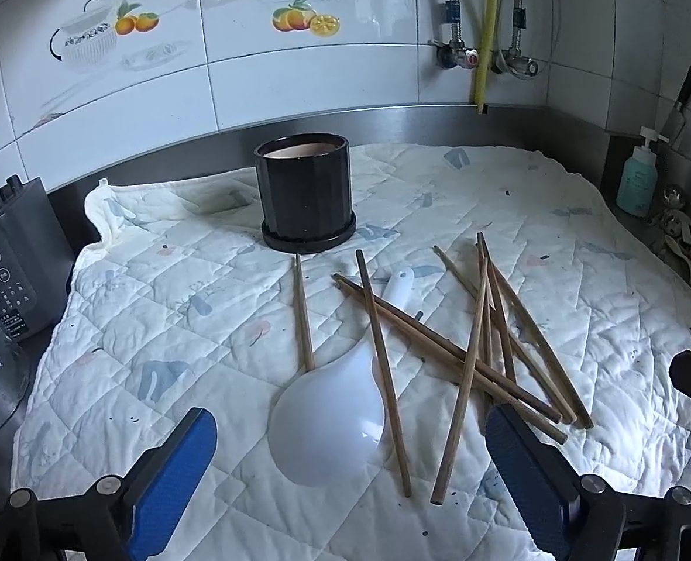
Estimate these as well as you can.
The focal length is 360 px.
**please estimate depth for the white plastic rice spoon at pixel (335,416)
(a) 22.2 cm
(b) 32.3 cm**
(a)

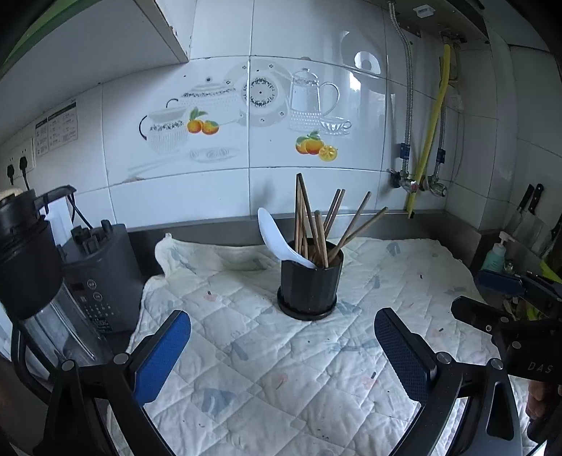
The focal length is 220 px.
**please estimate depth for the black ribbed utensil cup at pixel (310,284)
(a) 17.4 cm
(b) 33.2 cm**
(b)

